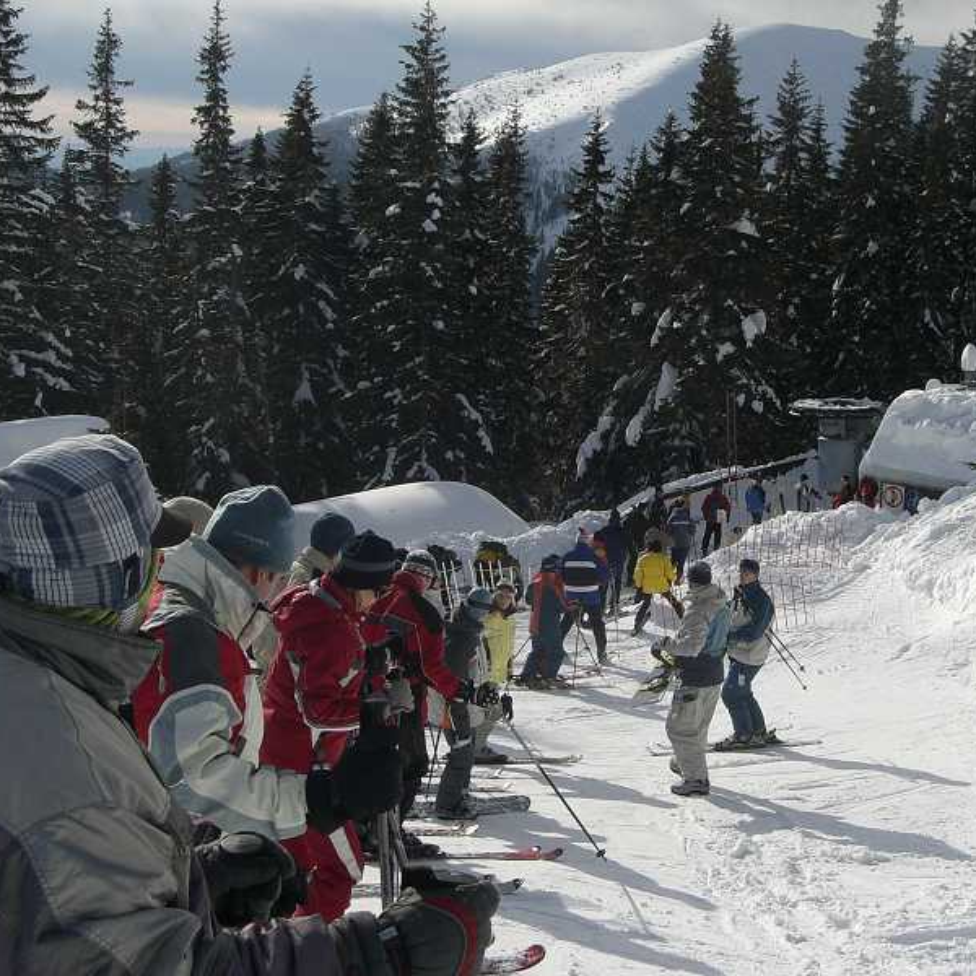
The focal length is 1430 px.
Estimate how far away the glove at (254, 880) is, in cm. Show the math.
Edge pixels: (205, 879), (296, 879)
Physical span ≈ 14.1 cm
Span in the image = 296 − 205 = 91 px
Depth = focal length × physical span / span in the image = 1430 × 14.1 / 91 = 221.6 cm
